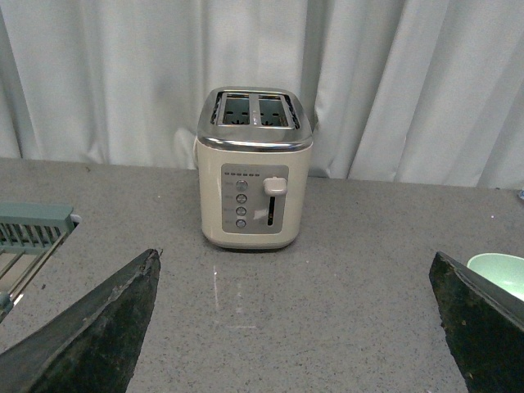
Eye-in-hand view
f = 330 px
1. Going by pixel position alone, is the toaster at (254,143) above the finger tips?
Yes.
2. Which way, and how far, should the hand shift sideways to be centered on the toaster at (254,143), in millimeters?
Approximately 18 mm left.
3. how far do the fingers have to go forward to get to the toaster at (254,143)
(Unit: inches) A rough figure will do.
Approx. 11 in.
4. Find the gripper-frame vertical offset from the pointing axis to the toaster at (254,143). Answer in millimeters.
The gripper should go 68 mm down.
